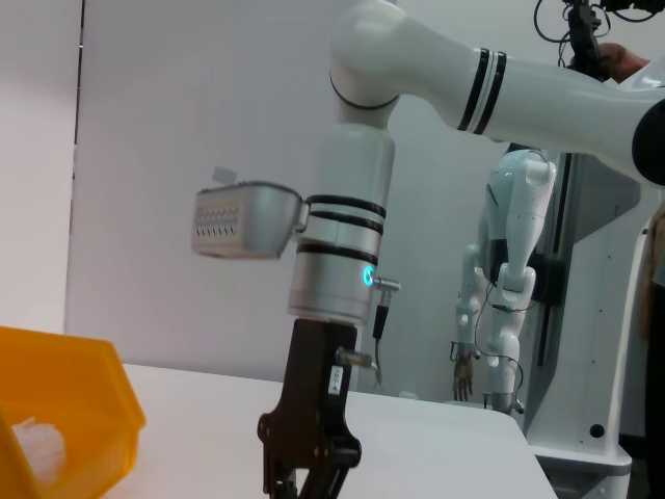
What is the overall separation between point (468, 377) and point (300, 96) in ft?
5.55

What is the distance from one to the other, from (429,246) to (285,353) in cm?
177.3

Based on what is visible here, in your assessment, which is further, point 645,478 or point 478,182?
point 478,182

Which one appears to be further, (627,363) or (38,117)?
(627,363)

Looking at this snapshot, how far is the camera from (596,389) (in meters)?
1.93

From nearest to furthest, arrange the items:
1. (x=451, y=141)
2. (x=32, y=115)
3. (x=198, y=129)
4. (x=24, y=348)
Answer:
(x=24, y=348)
(x=32, y=115)
(x=198, y=129)
(x=451, y=141)

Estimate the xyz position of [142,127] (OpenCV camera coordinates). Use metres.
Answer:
(-0.234, -0.160, 0.817)

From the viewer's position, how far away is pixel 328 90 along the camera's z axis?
2.634 feet

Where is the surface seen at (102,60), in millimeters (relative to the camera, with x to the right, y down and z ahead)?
(-284, -244, 814)

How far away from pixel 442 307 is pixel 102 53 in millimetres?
1963

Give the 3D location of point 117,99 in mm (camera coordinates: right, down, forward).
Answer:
(-266, -196, 817)

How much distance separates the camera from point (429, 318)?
8.431ft

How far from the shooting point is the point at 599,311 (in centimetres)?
190.7

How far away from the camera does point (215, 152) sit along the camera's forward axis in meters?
0.81

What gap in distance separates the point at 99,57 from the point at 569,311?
5.103 ft

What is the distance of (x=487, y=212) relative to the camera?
2.00m

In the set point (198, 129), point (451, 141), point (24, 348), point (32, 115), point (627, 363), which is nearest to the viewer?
point (24, 348)

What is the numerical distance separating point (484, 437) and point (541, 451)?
4.486 ft

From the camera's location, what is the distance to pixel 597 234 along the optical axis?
6.178 ft

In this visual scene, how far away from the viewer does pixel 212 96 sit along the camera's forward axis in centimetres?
80.9

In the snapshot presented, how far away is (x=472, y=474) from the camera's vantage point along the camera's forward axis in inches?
23.59

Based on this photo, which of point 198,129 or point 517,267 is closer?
point 198,129

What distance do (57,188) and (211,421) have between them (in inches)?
14.07
